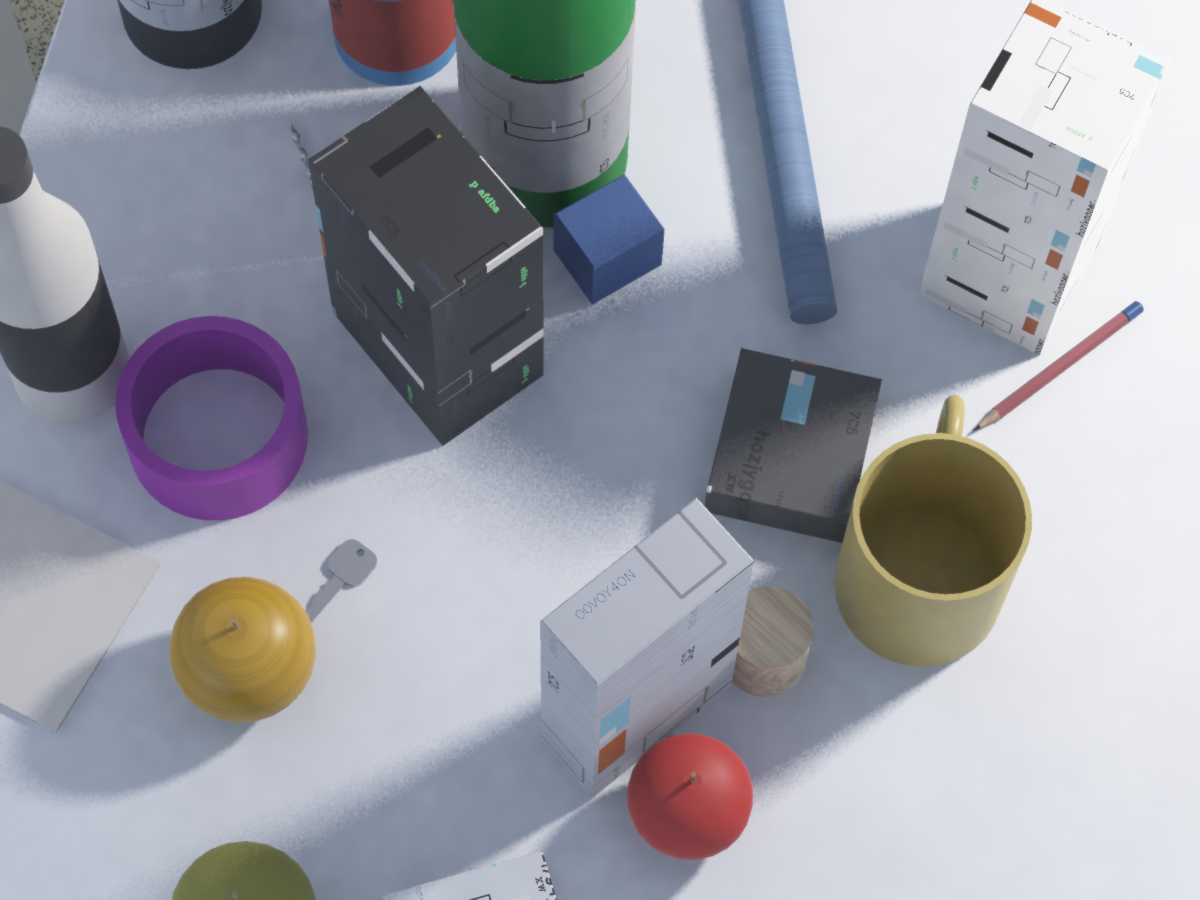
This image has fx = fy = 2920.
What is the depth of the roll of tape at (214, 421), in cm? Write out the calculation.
Real span ≈ 10.1 cm
Endpoints: (181, 321), (245, 514)
Span in the image = √((245 − 181)² + (514 − 321)²) = 203 px
Depth = focal length × real span ÷ span in the image = 2920 × 10.1 ÷ 203 = 145.3 cm
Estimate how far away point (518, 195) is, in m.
1.508
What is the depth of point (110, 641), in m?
1.442
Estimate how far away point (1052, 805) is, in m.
1.421
